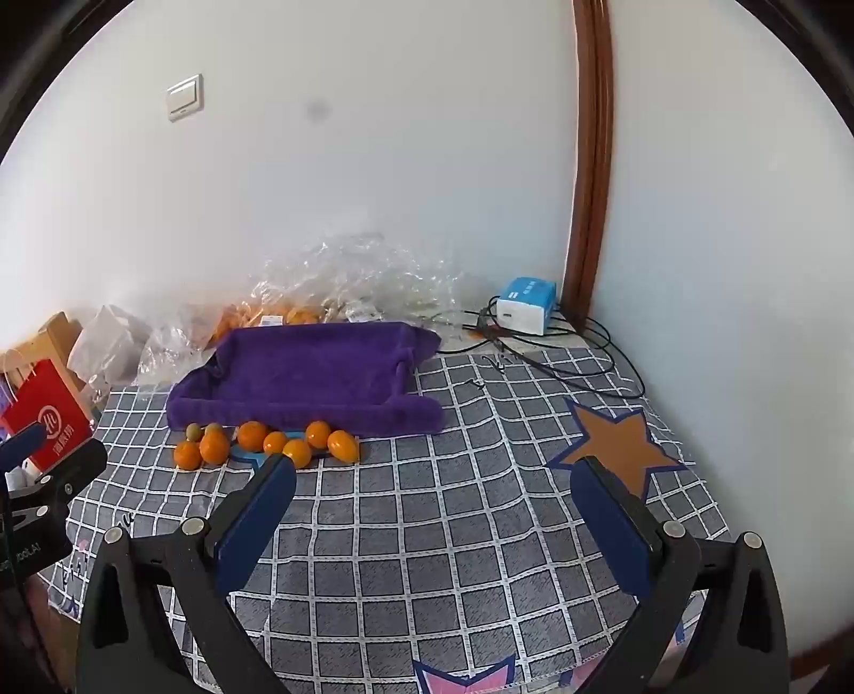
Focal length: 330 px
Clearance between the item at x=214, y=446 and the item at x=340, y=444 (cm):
13
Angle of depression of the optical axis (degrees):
33
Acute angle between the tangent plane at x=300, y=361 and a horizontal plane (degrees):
0
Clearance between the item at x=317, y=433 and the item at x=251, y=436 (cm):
5
